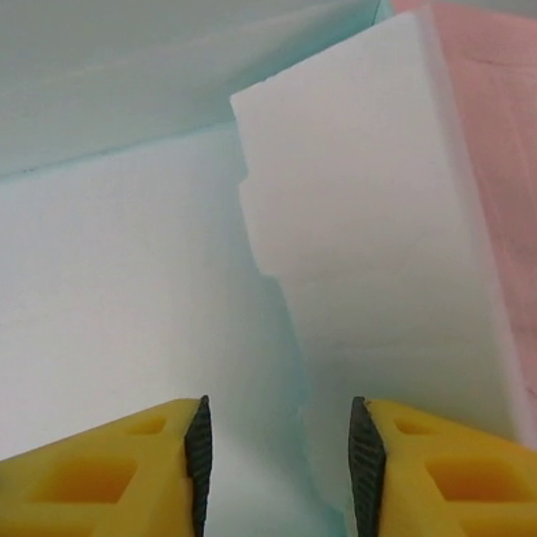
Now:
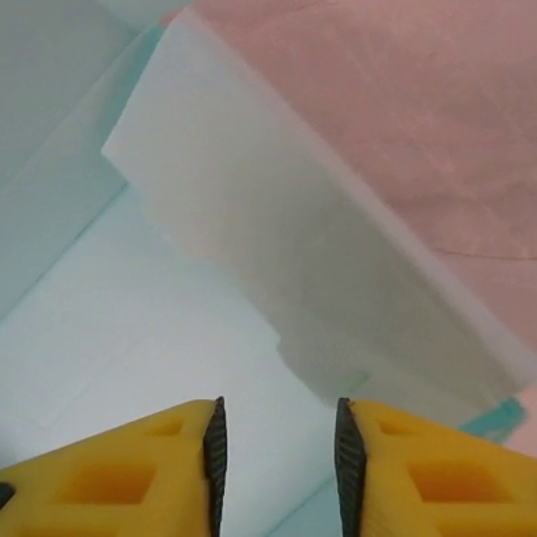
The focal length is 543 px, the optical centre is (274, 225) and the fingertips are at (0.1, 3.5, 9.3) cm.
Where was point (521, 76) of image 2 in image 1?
out of view
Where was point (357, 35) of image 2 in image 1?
[533, 120]
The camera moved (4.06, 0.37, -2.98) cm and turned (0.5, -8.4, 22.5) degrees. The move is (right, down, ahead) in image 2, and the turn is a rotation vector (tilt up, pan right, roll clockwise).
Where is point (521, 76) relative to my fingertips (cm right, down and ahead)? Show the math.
Match in image 1: out of view, so can't triangulate
Depth by eye ≈ 13.6 cm
Right of the camera = (x - centre x) × depth / focal length = (521 - 274) × 13.6 / 543 = 6.2 cm
Down from the camera = (y - centre y) × depth / focal length = (76 - 225) × 13.6 / 543 = -3.7 cm
From the fingertips = (right, down, depth) - fingertips = (6.2, -3.7, 13.6) - (0.1, 3.5, 9.3) = (6.1, -7.2, 4.3) cm
Between the fingers? no
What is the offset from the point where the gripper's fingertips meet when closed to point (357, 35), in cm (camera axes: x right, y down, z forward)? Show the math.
Match in image 1: (533, 120)
Lens distortion: small
With the camera's turn undone = (533, 120) rotated by (-0.5, 8.4, -22.5) degrees = (570, 3)
Disparity in x = 570 - 357 = 213 px
Pixels from centre = 570 - 274 = 296 px
Depth = (focal length × move right - pixels from centre × move ahead) / disparity = (543 × 4.06 - 296 × (-2.98)) / 213 = (2204.58 - (-882.08)) / 213 = 3086.66 / 213 = 14.5 cm
Right of the camera = (x - centre x) × depth / focal length = (357 - 274) × 14.5 / 543 = 2.2 cm
Down from the camera = (y - centre y) × depth / focal length = (35 - 225) × 14.5 / 543 = -5.1 cm
From the fingertips = (right, down, depth) - fingertips = (2.2, -5.1, 14.5) - (0.1, 3.5, 9.3) = (2.1, -8.6, 5.2) cm
Between the fingers? no
